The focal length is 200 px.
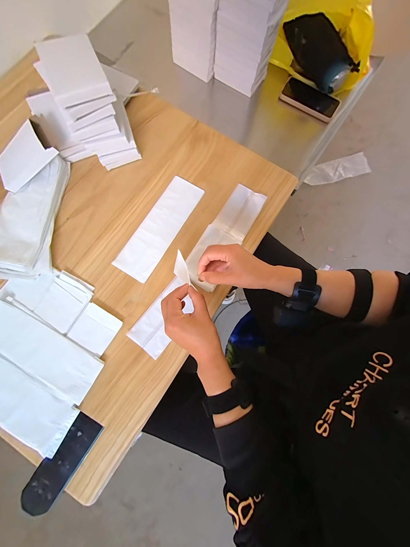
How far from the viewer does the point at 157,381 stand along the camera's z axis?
0.387m

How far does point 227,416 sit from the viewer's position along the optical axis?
0.253 metres

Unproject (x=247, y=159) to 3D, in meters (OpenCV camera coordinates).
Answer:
(0.104, -0.277, 0.486)

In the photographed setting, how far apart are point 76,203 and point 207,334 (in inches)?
16.82

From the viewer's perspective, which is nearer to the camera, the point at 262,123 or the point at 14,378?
the point at 14,378

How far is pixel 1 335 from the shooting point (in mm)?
393

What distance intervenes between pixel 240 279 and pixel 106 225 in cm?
34.0

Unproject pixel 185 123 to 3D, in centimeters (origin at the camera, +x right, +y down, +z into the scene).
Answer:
(-5.1, -38.0, 50.7)

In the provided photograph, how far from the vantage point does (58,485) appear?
35.4 centimetres

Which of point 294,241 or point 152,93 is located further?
point 294,241

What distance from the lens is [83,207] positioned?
0.461 meters

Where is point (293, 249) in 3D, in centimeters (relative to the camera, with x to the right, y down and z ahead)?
(44.9, -12.0, 100.8)

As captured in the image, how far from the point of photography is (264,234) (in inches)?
18.41

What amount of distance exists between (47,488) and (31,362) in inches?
8.60

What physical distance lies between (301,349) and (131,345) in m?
0.363

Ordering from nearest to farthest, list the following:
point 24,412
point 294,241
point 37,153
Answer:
1. point 24,412
2. point 37,153
3. point 294,241

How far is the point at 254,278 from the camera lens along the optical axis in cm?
30.2

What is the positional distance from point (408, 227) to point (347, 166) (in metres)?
0.447

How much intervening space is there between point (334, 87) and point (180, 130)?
1.527 ft

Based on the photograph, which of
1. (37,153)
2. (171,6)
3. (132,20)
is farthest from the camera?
(132,20)

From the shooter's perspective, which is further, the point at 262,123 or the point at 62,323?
the point at 262,123

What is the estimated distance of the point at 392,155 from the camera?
1.127 m

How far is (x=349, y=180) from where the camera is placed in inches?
42.72
